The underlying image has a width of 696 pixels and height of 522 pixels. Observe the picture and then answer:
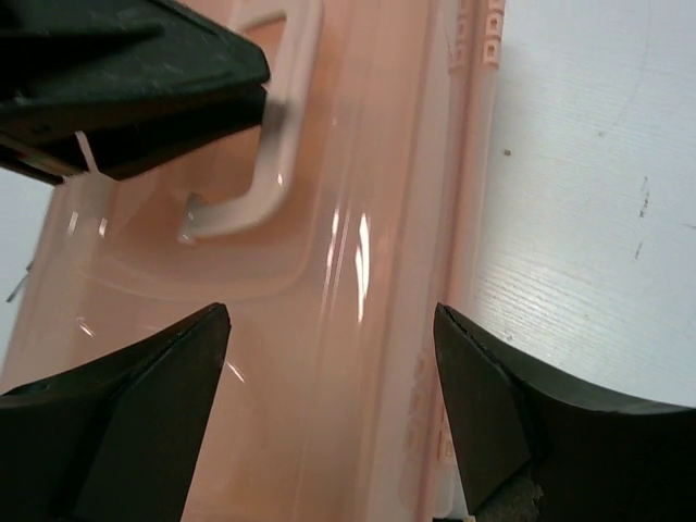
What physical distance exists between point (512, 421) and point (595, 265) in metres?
0.289

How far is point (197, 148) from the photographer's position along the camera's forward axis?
0.183 metres

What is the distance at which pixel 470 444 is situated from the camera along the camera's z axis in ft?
0.350

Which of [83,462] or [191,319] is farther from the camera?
[191,319]

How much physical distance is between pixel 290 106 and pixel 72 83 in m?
0.075

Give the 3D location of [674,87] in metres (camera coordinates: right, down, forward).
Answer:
(0.257, -0.142, 0.332)

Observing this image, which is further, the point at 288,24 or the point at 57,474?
the point at 288,24

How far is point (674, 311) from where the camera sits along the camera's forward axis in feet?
0.979

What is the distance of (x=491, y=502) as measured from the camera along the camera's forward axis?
0.300ft

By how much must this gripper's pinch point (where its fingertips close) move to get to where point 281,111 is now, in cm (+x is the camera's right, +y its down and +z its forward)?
(-2.1, -7.9, 2.2)

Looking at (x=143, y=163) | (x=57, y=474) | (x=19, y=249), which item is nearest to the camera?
(x=57, y=474)

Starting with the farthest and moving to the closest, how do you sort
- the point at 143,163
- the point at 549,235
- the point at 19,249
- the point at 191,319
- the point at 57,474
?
1. the point at 19,249
2. the point at 549,235
3. the point at 143,163
4. the point at 191,319
5. the point at 57,474

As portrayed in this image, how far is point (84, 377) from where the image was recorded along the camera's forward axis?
83mm

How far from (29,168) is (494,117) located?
0.341 m

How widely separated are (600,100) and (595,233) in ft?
0.376

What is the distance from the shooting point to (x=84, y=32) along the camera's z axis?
0.128 meters

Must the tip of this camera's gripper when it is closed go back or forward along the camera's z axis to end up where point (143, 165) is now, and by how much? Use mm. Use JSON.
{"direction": "forward", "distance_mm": 34}

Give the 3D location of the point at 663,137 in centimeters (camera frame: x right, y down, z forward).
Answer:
(24.5, -10.1, 32.6)

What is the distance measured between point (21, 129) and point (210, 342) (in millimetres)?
86

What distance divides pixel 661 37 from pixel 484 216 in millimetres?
203

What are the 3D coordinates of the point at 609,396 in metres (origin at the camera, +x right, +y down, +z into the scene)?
(0.047, 0.023, 0.075)

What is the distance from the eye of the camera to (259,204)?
0.555 feet

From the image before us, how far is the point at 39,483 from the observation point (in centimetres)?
6.2

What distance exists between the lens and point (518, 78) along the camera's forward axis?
0.374 meters

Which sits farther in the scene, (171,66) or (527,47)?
(527,47)

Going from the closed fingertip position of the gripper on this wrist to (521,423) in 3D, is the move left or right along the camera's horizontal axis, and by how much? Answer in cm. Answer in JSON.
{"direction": "right", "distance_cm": 3.7}

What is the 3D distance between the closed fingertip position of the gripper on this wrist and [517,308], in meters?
0.230
